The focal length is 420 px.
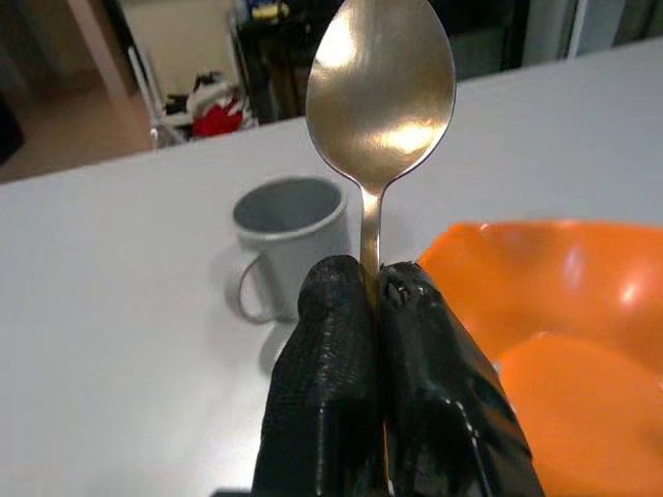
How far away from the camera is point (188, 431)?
237mm

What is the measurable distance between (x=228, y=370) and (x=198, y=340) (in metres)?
0.04

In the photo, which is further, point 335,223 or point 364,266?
point 335,223

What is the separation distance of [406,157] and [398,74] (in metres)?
0.02

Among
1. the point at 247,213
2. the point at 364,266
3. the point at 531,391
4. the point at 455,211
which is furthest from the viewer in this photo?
the point at 455,211

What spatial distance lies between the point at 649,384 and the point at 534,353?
5.4 centimetres

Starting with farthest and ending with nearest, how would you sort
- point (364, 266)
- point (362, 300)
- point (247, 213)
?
point (247, 213) → point (364, 266) → point (362, 300)

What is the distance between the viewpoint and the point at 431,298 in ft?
0.24

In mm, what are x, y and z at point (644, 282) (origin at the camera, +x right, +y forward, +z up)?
(170, 226, -19)

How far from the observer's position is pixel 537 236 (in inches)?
9.72

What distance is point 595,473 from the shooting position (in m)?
0.18

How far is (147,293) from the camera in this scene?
1.105ft

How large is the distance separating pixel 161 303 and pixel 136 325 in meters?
0.02

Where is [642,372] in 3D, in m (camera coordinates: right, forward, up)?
(0.161, 0.217, -0.065)

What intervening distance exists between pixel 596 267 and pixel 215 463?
0.24m

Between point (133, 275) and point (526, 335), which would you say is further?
point (133, 275)

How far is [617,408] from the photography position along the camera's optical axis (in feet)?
0.67

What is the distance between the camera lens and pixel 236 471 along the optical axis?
21.6 cm

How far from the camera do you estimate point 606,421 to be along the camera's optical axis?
201 mm

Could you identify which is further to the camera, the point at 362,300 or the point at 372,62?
the point at 372,62

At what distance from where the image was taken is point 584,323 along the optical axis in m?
0.24

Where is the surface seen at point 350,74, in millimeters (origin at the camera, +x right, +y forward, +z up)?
(5, 117, 49)

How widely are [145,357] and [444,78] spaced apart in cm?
26.3
